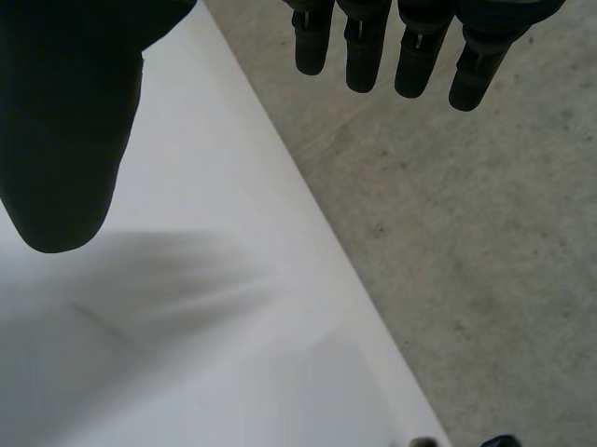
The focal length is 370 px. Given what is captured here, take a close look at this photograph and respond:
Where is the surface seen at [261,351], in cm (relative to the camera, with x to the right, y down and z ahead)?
(-2.8, 10.8, 30.3)

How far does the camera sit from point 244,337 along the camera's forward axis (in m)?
0.293

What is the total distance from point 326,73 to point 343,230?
300 millimetres

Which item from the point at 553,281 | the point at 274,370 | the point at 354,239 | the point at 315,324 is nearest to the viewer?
the point at 274,370

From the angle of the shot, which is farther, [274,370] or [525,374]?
[525,374]

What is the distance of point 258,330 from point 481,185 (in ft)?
1.475

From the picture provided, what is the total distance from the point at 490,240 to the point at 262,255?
38.7 centimetres

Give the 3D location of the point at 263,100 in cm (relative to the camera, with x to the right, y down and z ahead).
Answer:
(-6.5, -24.6, 74.9)

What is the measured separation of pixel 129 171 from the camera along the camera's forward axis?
0.285 metres

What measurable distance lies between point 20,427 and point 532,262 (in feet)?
2.034

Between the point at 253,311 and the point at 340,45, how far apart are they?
1.835ft

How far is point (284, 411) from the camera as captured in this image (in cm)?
28.4

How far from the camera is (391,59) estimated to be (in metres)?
0.647

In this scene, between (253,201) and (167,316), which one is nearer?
(167,316)

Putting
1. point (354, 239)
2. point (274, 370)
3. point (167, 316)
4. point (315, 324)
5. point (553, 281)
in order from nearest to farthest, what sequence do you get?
point (167, 316) < point (274, 370) < point (315, 324) < point (553, 281) < point (354, 239)

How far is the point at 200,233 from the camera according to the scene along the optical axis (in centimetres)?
31.9

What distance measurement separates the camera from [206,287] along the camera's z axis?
288 mm

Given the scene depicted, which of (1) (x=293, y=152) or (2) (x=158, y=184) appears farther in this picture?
(1) (x=293, y=152)

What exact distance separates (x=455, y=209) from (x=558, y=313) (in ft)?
0.688

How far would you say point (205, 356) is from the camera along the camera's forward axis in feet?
0.815

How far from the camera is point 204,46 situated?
24.90 inches

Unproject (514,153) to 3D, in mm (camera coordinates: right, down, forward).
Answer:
(339, -104, 565)

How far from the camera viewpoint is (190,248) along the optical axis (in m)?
0.297
